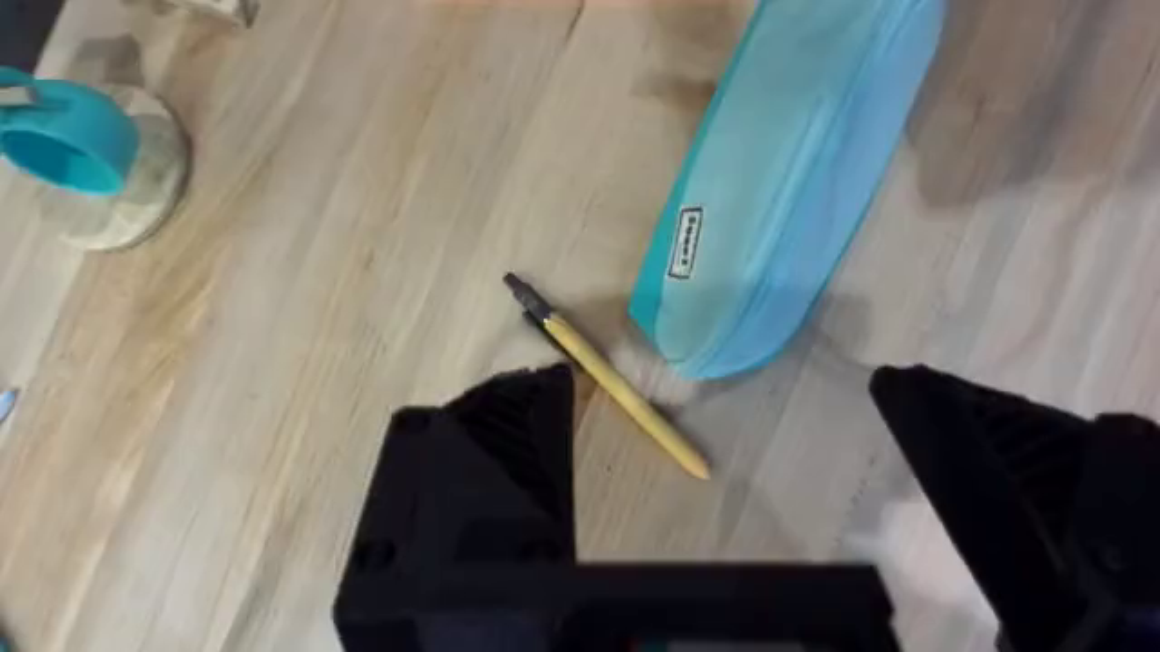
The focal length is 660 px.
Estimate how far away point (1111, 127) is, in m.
0.315
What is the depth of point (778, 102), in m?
0.251
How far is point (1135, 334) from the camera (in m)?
0.307
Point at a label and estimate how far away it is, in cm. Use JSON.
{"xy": [691, 220], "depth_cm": 28.8}
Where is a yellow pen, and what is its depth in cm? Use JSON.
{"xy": [570, 341], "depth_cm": 34.1}
